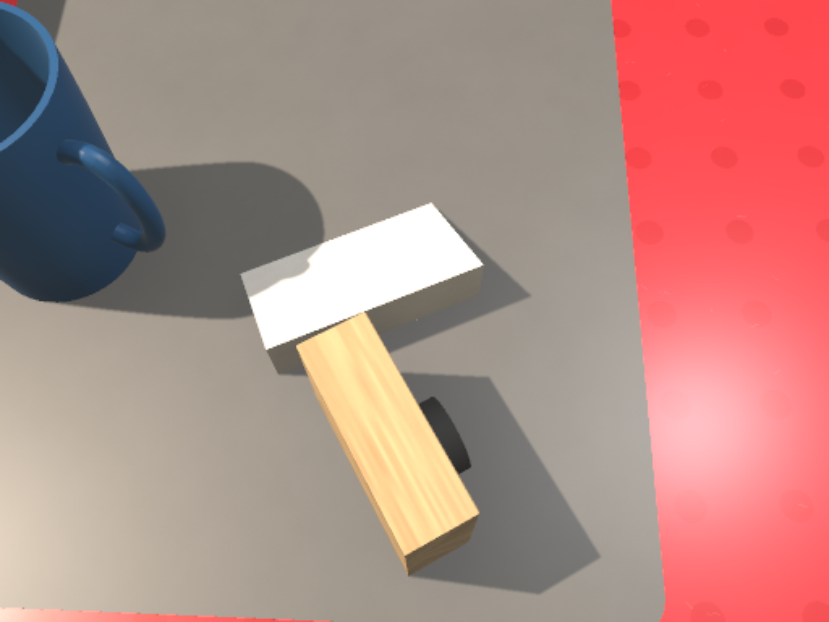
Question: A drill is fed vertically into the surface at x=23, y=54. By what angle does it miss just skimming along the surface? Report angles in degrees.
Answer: 2

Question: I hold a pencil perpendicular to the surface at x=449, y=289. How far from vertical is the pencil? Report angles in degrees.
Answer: 90

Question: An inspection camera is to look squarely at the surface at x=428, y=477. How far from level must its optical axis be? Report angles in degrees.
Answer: 90

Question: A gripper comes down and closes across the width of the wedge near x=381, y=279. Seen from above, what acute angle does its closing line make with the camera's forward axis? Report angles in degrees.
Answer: 23

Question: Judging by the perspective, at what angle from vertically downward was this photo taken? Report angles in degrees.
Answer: 25

